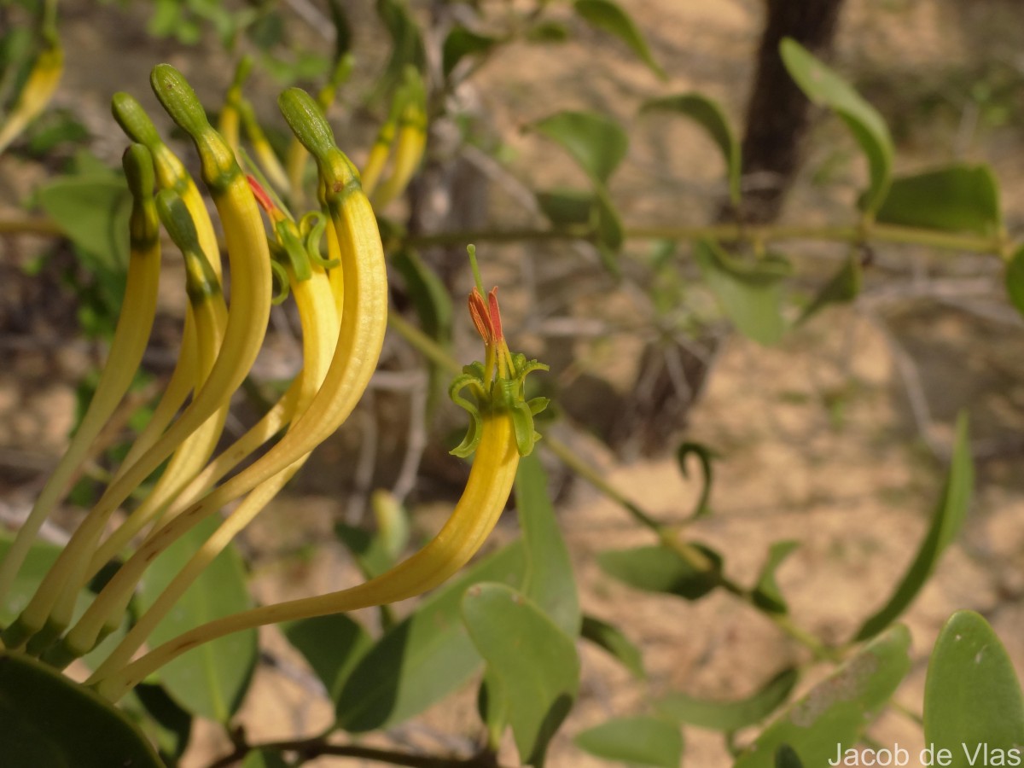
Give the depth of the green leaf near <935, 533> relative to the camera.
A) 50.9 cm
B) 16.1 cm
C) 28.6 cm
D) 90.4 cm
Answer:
B) 16.1 cm
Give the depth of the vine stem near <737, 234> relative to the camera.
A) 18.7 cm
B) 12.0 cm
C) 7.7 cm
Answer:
A) 18.7 cm
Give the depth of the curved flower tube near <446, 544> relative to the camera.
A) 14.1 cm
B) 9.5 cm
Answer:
B) 9.5 cm
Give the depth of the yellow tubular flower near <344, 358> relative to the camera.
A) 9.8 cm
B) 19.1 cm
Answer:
A) 9.8 cm
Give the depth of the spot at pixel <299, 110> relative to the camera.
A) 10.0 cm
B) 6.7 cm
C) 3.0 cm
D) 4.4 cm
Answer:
A) 10.0 cm
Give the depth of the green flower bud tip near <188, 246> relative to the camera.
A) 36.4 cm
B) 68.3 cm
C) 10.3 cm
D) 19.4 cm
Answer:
C) 10.3 cm
